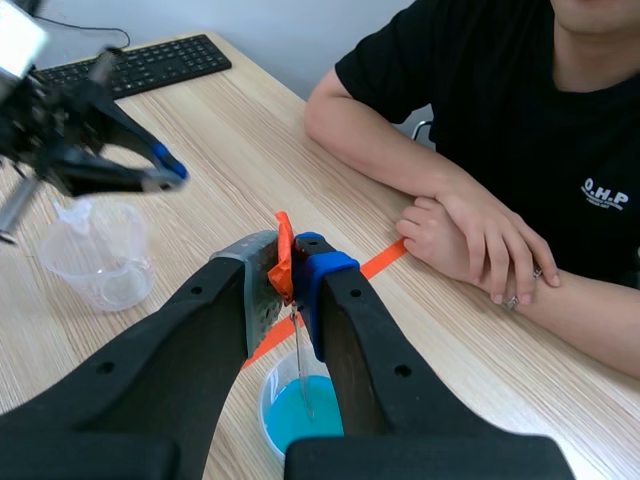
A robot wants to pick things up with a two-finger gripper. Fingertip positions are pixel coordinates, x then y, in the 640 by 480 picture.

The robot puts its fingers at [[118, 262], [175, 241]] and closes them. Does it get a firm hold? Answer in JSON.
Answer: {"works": true}

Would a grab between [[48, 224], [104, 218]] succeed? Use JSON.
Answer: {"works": false, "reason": "finger_hits_object"}

